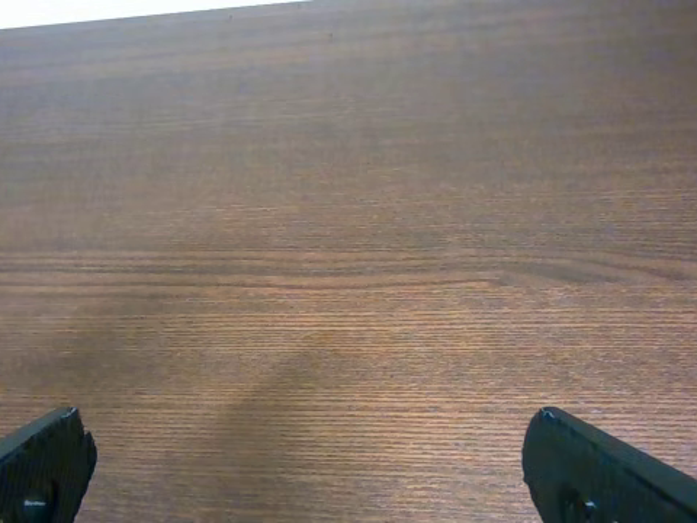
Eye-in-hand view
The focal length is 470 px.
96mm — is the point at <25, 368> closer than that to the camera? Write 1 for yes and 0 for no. 0
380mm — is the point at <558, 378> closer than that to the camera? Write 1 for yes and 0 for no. 1
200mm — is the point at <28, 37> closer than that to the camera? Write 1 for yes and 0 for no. 0
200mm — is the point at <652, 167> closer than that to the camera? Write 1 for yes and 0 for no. 0
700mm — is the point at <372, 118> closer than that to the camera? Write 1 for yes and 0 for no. 1
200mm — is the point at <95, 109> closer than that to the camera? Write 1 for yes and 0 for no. 0
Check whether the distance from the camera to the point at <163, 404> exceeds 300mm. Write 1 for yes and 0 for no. 0
